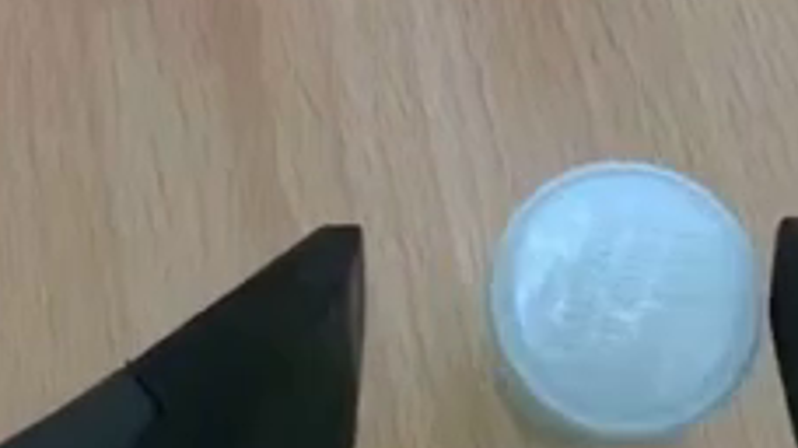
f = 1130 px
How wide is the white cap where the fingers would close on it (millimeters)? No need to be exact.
25
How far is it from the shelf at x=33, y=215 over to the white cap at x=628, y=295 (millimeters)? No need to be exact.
105
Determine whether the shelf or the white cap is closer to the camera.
white cap
